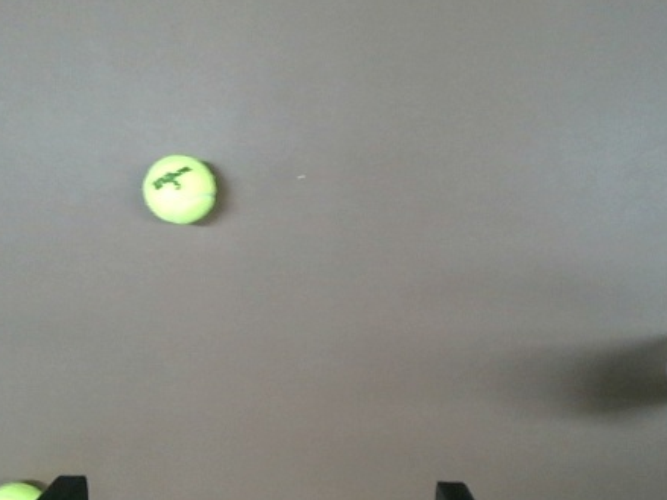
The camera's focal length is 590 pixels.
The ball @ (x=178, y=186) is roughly 0.071 m across.
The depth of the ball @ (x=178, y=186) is 0.568 m.
